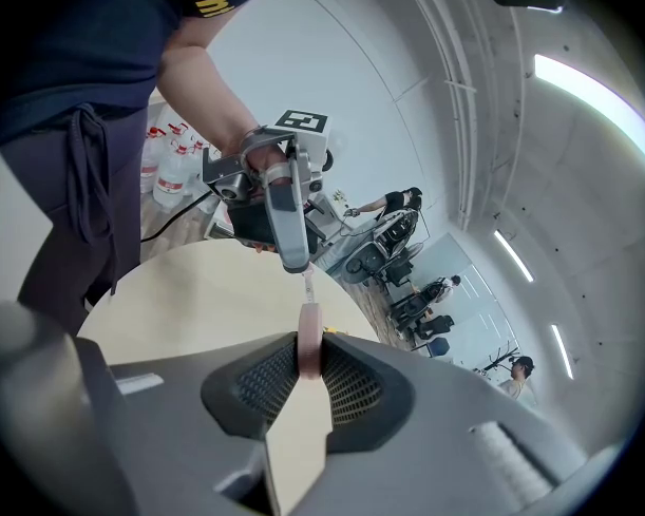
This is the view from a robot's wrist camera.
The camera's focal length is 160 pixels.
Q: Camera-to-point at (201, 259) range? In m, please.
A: 0.32 m
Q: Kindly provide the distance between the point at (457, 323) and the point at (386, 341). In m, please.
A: 2.08 m
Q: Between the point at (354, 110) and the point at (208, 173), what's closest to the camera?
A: the point at (208, 173)
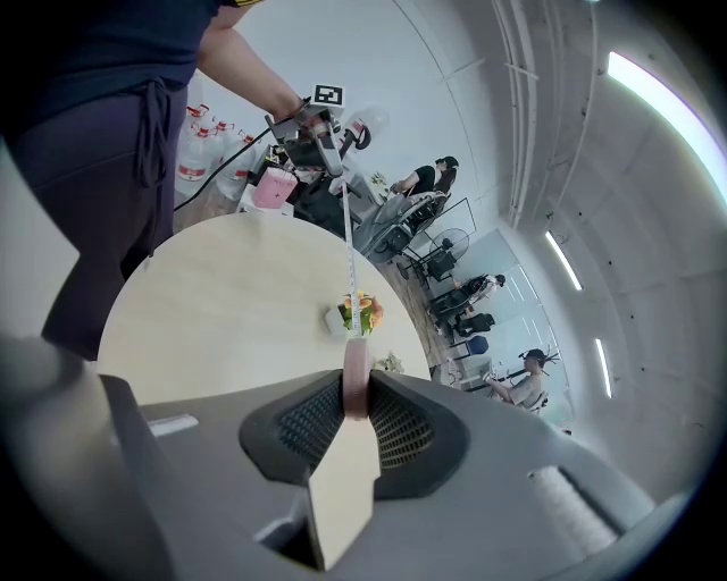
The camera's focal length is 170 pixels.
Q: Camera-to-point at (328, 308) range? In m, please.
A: 0.47 m
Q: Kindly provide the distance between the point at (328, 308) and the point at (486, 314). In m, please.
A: 3.87 m
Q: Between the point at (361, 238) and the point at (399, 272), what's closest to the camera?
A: the point at (361, 238)
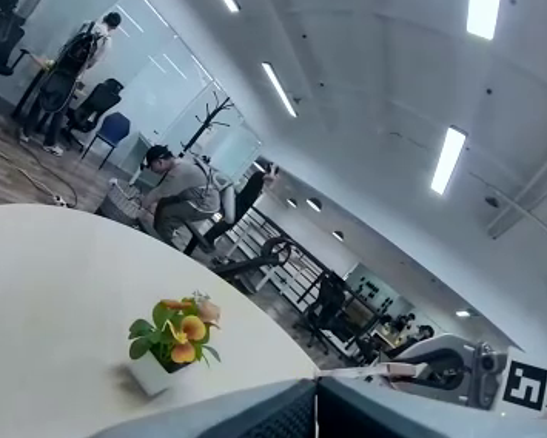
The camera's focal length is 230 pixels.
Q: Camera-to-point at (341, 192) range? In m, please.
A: 4.70 m
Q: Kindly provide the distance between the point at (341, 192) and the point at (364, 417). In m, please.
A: 4.88 m
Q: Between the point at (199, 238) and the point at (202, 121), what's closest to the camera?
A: the point at (199, 238)
